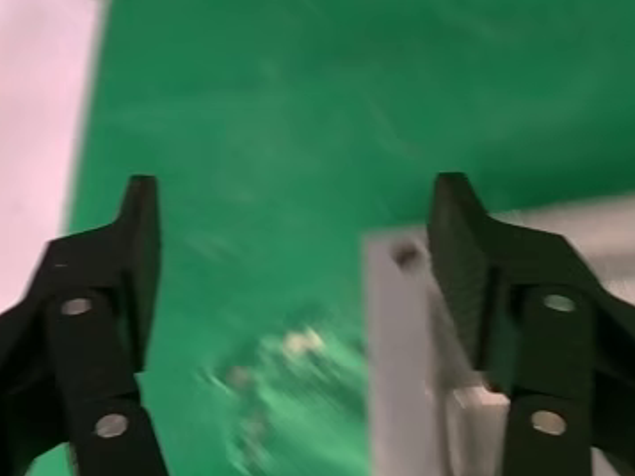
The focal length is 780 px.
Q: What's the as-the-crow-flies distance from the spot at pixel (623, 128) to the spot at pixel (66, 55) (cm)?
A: 35.5
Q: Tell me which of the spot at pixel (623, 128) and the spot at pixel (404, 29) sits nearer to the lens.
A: spot at pixel (623, 128)
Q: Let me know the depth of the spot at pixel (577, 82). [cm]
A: 24.8
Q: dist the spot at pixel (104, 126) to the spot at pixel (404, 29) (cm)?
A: 13.0
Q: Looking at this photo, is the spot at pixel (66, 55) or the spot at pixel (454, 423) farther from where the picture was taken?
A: spot at pixel (66, 55)
